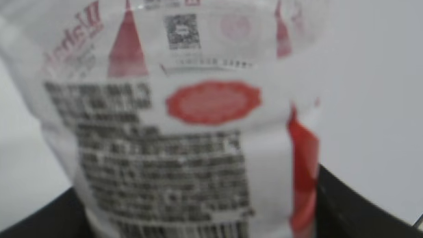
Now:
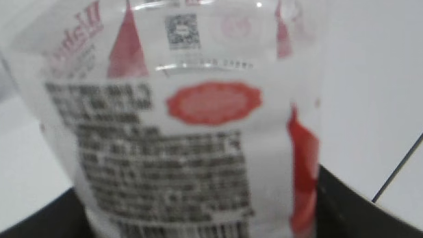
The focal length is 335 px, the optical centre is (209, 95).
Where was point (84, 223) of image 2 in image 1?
on the gripper
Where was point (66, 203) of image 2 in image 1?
on the gripper
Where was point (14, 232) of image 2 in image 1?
on the gripper
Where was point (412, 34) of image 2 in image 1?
[364, 173]
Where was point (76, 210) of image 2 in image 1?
on the gripper
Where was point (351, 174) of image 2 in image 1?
out of view
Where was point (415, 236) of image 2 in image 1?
on the gripper
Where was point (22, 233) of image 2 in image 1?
on the gripper
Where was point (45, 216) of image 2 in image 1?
on the gripper
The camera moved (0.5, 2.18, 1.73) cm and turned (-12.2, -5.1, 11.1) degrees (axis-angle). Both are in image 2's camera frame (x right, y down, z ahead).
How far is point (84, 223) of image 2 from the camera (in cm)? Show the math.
Match in image 1: it moves with the camera, so can't triangulate
Depth by eye ≈ 7.4 cm
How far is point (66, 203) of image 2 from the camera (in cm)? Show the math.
Match in image 1: it moves with the camera, so can't triangulate
Depth by eye ≈ 8.2 cm
